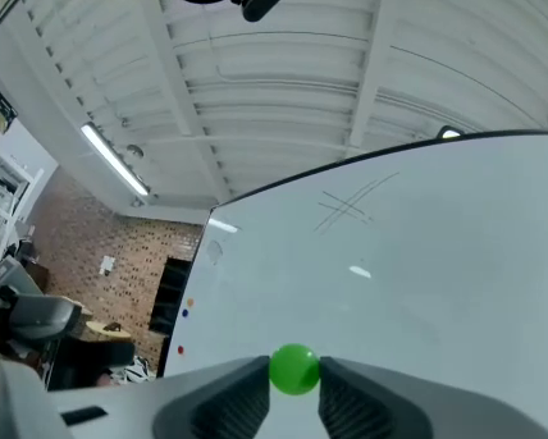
[request] From the camera's point of view, which is nearer: the spot at pixel (183, 383) or the spot at pixel (185, 170)?
[reply] the spot at pixel (183, 383)
[request] From the camera's point of view, which is nearer: the small green round magnet at pixel (295, 369) or the spot at pixel (140, 293)?
[reply] the small green round magnet at pixel (295, 369)
[request] From the camera's point of view, which is nearer: the spot at pixel (165, 174) or the spot at pixel (208, 237)?
[reply] the spot at pixel (208, 237)
